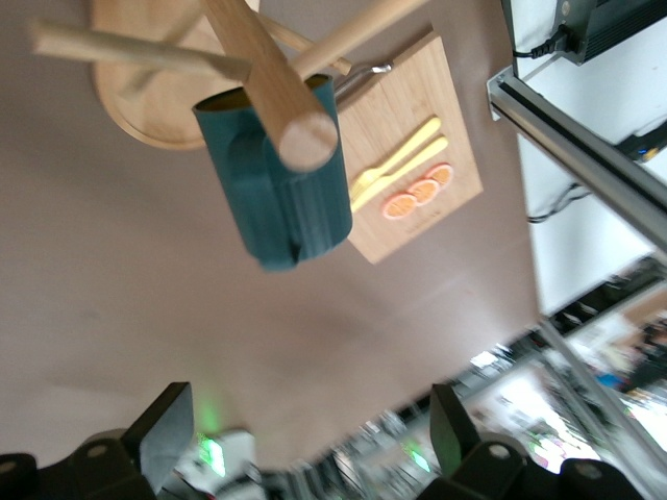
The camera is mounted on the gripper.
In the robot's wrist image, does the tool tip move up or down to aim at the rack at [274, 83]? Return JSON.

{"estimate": "up"}

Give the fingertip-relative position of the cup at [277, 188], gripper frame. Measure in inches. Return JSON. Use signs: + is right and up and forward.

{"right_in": -1, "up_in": 4, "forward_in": 1}

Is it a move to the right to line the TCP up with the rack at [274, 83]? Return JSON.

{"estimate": false}

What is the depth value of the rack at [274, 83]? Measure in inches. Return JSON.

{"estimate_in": 6}

